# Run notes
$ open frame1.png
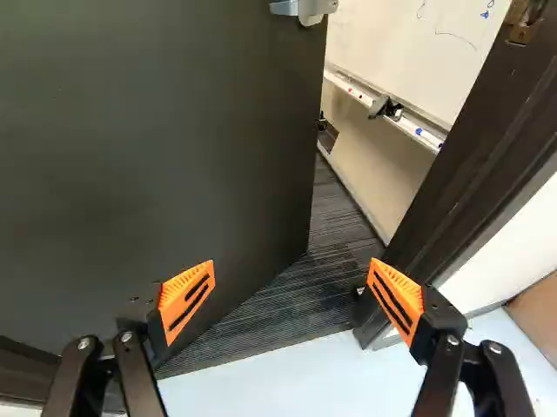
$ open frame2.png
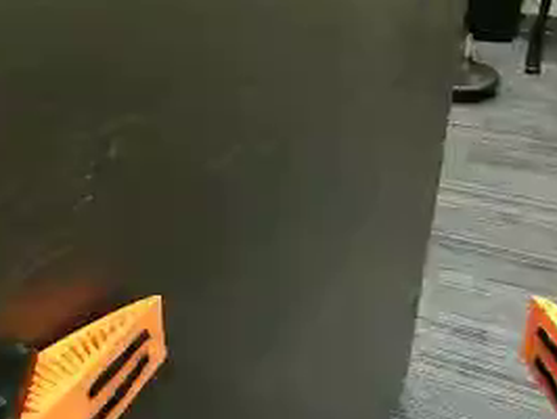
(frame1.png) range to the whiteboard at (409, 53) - 0.732 metres
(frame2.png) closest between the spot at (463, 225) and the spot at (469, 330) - the spot at (469, 330)
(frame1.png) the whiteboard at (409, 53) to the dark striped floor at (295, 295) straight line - 1.091 metres
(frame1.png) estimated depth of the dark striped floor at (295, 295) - 1.012 metres
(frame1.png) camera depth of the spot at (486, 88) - 0.263 metres
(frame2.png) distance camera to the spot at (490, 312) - 1.214 metres
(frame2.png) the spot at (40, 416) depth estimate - 0.128 metres
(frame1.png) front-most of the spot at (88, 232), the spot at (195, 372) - the spot at (88, 232)
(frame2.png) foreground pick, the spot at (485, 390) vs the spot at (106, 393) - the spot at (106, 393)
